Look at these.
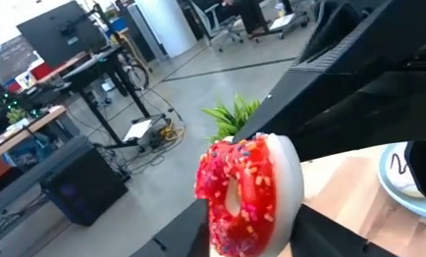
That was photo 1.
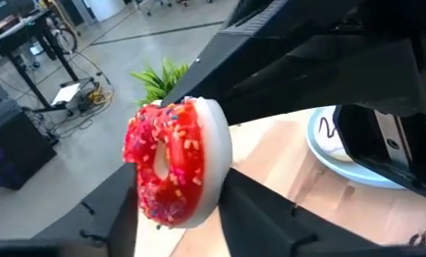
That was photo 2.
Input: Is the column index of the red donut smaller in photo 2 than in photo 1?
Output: yes
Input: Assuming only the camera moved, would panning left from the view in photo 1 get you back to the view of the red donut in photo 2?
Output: no
